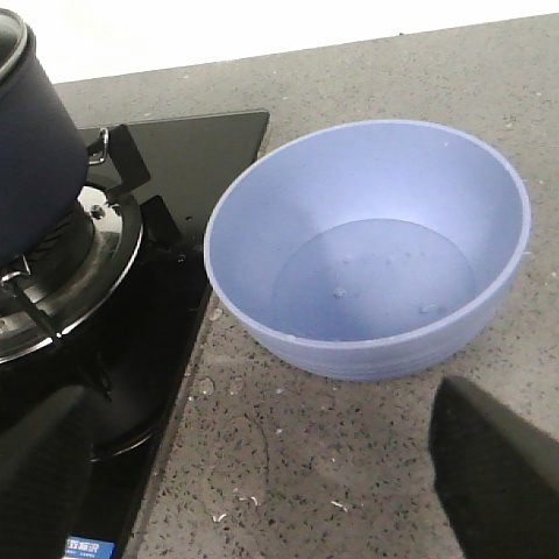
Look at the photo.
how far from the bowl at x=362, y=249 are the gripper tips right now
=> ~222 millimeters
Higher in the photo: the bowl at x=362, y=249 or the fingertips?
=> the bowl at x=362, y=249
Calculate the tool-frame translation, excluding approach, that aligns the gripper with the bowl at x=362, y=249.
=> 59 millimeters to the right, 35 millimeters down
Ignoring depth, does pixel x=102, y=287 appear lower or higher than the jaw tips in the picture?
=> higher
